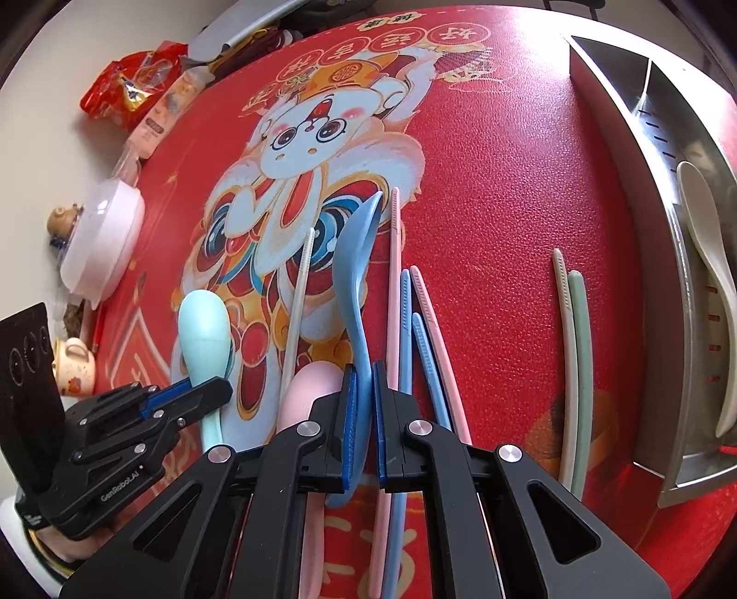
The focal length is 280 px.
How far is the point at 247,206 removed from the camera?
0.207 metres

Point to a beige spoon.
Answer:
(704, 257)

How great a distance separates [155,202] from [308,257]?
360 mm

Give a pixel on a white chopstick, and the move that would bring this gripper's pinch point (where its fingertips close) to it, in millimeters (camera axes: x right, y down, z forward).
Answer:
[300,295], offset (-36, -43, 27)

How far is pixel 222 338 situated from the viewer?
0.160 metres

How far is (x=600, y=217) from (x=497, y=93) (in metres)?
0.118

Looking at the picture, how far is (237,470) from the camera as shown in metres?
0.065

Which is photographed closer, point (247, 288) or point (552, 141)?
point (552, 141)

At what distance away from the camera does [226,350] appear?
16.3 centimetres

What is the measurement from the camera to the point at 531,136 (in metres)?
0.127

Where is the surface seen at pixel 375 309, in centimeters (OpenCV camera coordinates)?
(0.6, 0.2, 13.8)

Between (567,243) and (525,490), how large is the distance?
0.110 metres

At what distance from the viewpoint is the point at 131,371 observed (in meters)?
0.235

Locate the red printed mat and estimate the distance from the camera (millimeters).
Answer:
(484, 184), 132 millimeters

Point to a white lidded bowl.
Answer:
[101, 240]

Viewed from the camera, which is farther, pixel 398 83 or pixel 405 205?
pixel 398 83

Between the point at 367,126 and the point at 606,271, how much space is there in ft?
0.594

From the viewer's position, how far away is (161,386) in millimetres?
199

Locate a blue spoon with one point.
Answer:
(357, 276)

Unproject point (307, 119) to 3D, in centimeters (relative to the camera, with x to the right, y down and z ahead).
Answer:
(-5.0, -17.0, 21.5)

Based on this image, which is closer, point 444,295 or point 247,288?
point 444,295

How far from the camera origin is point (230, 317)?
17.9 cm

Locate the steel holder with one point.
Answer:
(663, 194)
